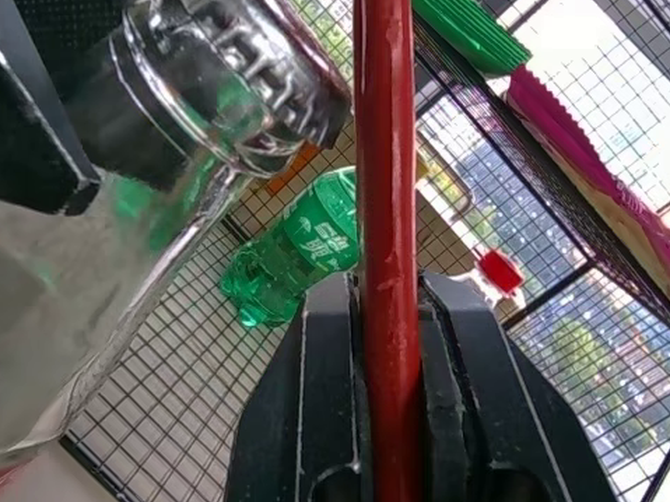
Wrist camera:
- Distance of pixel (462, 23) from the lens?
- 21.7 cm
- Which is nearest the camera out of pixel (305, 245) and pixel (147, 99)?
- pixel (147, 99)
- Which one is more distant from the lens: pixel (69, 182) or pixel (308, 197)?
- pixel (308, 197)
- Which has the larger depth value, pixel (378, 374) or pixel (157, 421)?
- pixel (157, 421)
